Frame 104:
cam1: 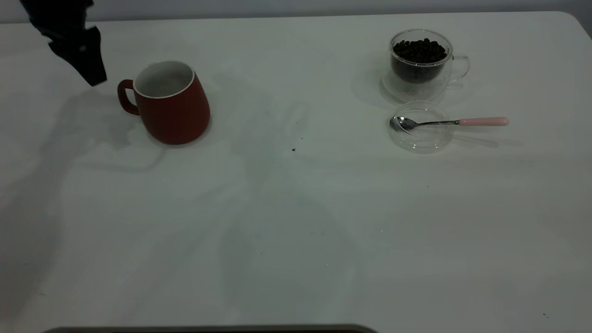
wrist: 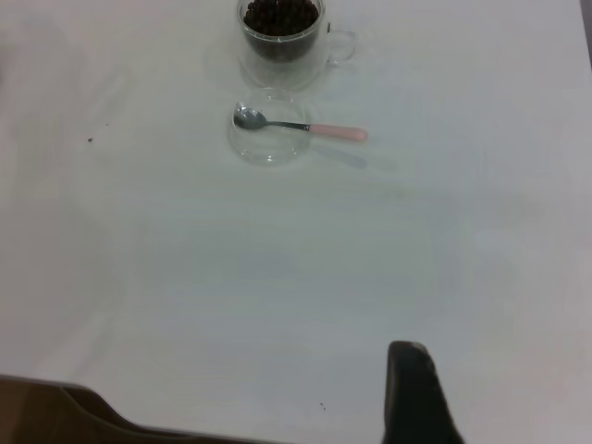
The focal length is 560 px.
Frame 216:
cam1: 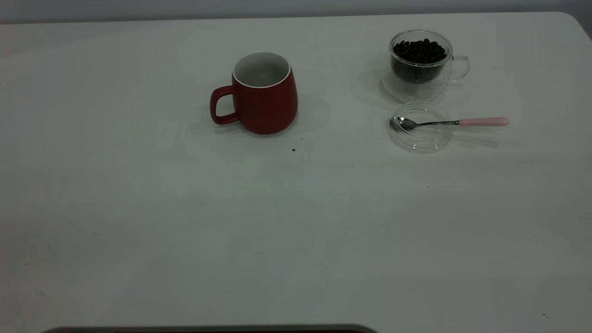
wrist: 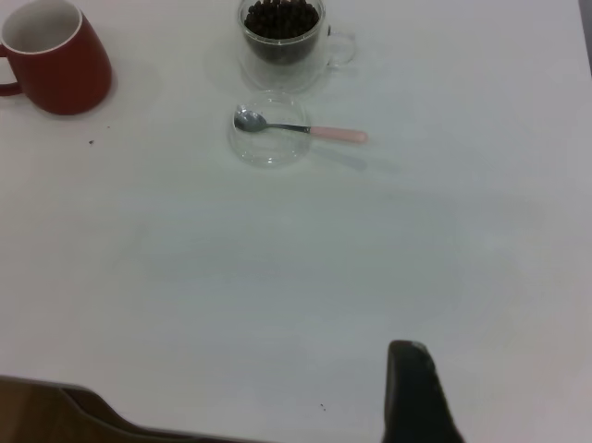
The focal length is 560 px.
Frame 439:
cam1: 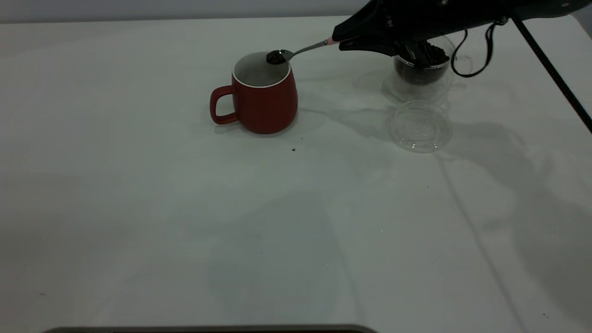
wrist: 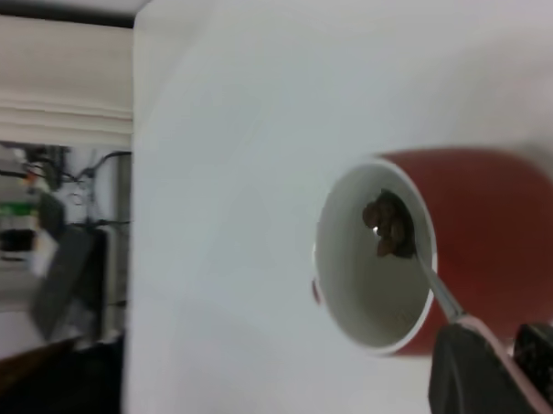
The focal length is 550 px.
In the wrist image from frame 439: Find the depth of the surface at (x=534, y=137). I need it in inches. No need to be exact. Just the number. 10
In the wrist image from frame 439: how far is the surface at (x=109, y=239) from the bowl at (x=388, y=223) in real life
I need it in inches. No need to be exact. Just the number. 43
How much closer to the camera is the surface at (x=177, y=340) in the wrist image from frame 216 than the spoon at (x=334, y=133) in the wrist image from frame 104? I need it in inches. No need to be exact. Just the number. 4
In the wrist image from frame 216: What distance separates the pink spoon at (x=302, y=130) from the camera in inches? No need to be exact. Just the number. 23
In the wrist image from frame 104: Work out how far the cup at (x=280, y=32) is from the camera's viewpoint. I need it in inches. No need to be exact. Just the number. 21
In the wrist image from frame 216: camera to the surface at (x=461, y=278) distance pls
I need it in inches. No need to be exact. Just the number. 19
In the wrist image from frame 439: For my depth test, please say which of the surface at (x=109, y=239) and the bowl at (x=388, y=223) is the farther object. surface at (x=109, y=239)
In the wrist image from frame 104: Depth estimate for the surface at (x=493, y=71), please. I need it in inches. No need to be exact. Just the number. 24
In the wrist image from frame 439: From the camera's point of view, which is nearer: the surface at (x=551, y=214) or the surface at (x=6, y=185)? surface at (x=551, y=214)
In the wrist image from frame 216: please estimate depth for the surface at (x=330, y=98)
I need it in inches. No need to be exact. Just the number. 23
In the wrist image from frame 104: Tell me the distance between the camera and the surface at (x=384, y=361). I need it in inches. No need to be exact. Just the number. 18
